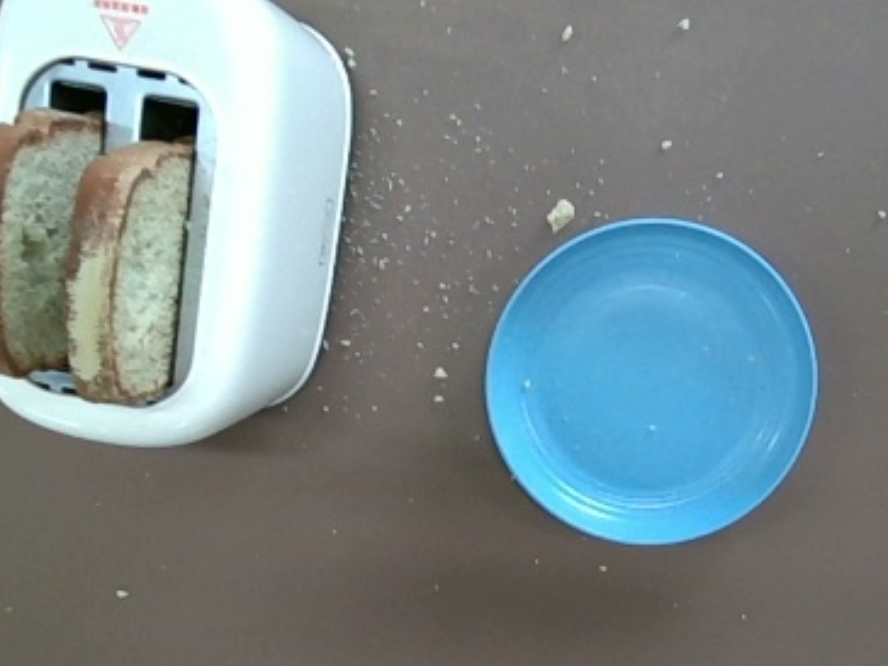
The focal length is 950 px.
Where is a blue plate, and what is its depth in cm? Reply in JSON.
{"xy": [650, 368], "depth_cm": 58.1}
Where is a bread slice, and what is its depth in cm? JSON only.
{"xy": [23, 166], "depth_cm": 36.0}
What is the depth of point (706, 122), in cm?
55.8
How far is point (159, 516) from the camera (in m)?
0.61
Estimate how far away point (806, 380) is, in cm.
56.3
